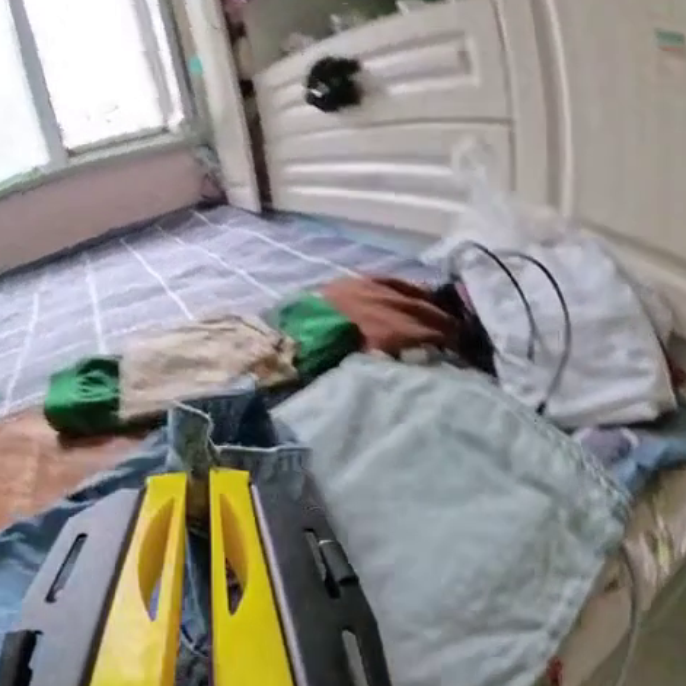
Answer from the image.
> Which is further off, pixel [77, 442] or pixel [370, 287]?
Pixel [370, 287].
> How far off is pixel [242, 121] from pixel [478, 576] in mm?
1806mm.
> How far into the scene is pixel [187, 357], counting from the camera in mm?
635mm.
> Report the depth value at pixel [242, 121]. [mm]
1640mm.
